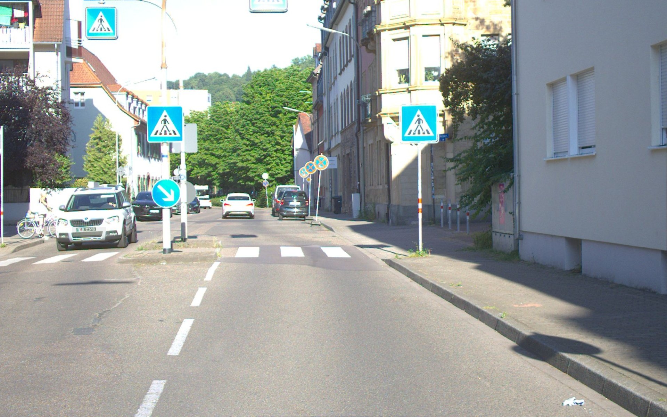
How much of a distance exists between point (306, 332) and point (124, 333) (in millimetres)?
1931

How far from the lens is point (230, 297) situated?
16530 mm

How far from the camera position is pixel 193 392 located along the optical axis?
28.8 feet

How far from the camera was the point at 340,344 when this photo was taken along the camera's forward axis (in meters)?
11.6

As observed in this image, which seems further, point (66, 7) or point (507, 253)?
point (66, 7)

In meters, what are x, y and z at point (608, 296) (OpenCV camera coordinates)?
(3.55, 1.18, 15.26)

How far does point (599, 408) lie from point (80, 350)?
503cm

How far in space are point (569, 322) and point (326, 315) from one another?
3.18 m

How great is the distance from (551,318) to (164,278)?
28.7 feet

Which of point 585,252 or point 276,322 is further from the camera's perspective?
point 585,252

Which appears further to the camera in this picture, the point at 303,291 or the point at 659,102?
the point at 303,291

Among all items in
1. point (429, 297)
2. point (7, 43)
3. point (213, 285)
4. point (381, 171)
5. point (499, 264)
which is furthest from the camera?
point (7, 43)

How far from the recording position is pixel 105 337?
1207cm

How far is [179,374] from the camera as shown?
32.1 feet

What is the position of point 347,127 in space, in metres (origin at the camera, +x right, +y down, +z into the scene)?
(1.02, -4.68, 72.97)

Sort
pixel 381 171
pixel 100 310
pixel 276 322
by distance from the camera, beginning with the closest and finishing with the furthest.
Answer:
1. pixel 276 322
2. pixel 100 310
3. pixel 381 171

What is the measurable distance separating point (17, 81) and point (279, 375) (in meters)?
53.1

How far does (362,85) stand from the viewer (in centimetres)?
6201

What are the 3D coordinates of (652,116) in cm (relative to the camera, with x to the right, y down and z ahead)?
(413, -112, 1527)

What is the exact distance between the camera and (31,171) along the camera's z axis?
200 feet

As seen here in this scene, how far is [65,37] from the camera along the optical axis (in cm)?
6399

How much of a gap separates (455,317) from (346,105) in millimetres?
59303

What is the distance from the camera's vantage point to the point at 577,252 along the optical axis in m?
19.2
